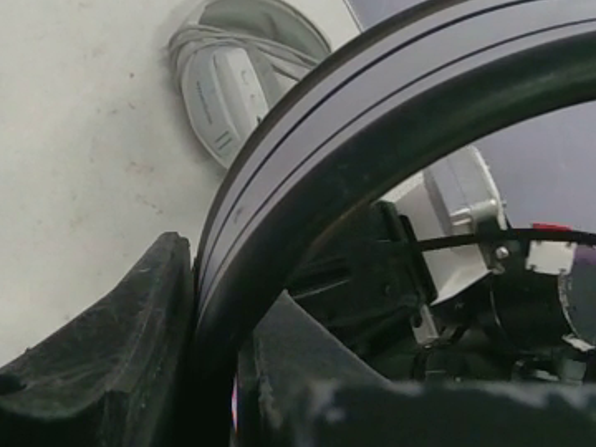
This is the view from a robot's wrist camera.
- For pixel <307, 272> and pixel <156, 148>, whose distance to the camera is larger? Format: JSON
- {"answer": "pixel <156, 148>"}
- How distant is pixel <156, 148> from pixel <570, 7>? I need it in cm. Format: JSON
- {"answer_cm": 56.0}
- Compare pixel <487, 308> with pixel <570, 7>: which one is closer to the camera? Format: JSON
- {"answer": "pixel <570, 7>"}
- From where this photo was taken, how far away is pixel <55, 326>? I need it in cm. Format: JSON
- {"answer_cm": 54.0}
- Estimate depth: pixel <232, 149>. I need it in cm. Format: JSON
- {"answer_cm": 59.8}
